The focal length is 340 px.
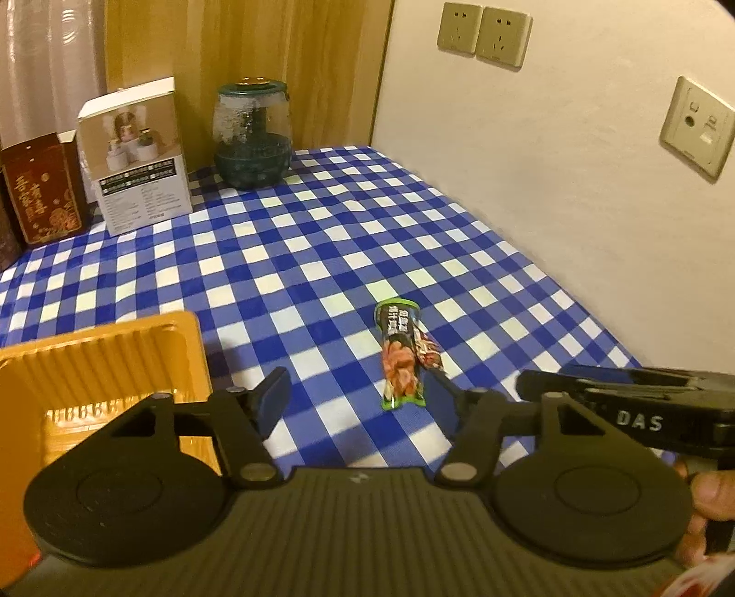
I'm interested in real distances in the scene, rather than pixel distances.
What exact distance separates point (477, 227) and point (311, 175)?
289mm

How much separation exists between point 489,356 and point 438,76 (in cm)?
46.2

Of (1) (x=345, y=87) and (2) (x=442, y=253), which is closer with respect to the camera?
(2) (x=442, y=253)

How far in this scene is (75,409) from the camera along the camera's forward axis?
0.215m

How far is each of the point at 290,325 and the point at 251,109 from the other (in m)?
0.315

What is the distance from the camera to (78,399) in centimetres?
21.6

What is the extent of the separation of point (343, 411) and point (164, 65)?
1.787 feet

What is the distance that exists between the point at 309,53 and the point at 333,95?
0.337 feet

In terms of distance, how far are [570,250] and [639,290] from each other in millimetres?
115

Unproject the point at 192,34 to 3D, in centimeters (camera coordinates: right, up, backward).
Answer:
(-25.5, 39.5, -37.2)

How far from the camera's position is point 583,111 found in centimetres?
31.2

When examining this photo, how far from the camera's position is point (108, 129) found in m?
0.302

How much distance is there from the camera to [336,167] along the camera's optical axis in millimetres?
599

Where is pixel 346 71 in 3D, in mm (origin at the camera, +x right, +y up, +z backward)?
(-20, 419, -561)

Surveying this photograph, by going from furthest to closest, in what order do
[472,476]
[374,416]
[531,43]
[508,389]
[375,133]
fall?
[375,133], [531,43], [508,389], [374,416], [472,476]

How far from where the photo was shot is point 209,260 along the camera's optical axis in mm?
380

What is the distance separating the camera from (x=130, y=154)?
341 mm

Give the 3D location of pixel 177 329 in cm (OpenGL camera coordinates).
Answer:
(-13.8, -3.0, -23.7)

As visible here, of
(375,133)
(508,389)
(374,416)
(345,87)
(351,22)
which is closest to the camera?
(374,416)

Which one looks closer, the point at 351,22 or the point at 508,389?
the point at 508,389

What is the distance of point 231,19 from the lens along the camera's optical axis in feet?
1.271

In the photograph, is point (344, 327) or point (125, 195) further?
point (125, 195)

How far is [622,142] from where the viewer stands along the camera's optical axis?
0.282m
